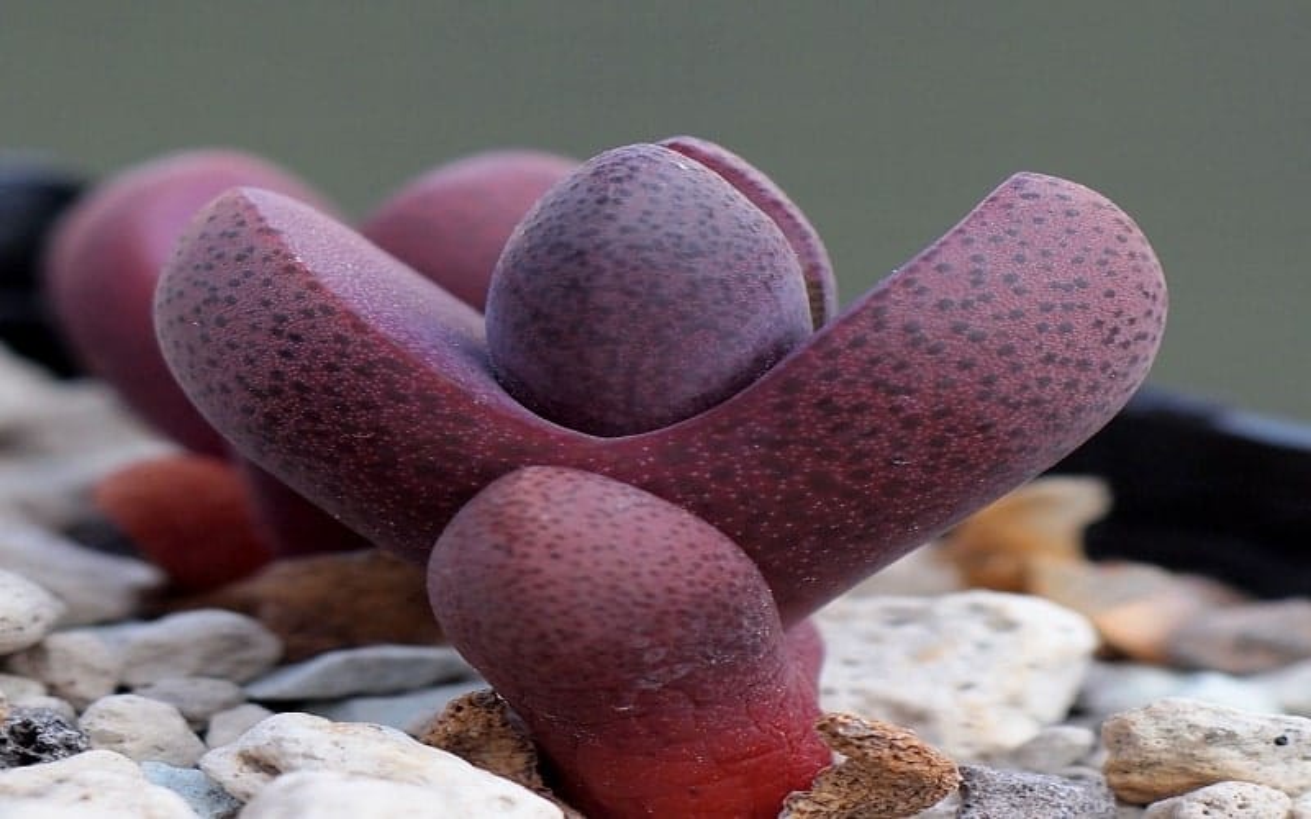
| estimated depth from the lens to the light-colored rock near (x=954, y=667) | 12.6 centimetres |
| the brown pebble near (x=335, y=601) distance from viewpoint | 13.2 centimetres |
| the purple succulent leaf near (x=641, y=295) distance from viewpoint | 10.7 centimetres |
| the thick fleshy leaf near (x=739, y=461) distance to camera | 10.6 centimetres |
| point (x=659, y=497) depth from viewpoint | 10.6 centimetres |
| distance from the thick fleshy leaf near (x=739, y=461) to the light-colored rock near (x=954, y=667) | 2.6 centimetres |
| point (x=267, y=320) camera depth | 10.9 centimetres |
